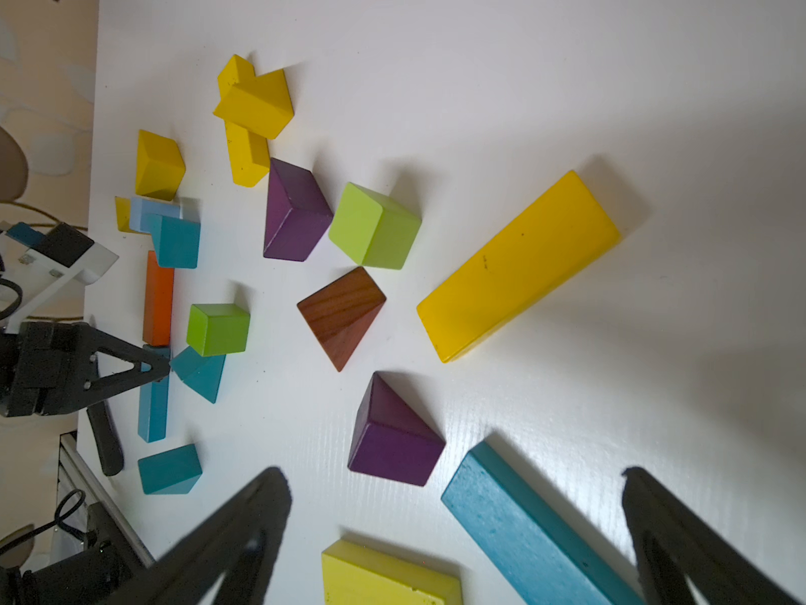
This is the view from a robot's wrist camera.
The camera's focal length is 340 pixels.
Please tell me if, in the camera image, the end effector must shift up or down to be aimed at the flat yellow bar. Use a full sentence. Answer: In the camera picture, the vertical way to aim at the flat yellow bar is down.
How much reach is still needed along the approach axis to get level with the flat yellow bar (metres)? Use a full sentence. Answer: The remaining forward travel before the fingers are even with the flat yellow bar is 0.033 metres.
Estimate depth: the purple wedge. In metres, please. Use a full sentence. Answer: The distance from the camera to the purple wedge is 0.162 metres.
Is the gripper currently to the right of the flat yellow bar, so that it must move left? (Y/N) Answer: Y.
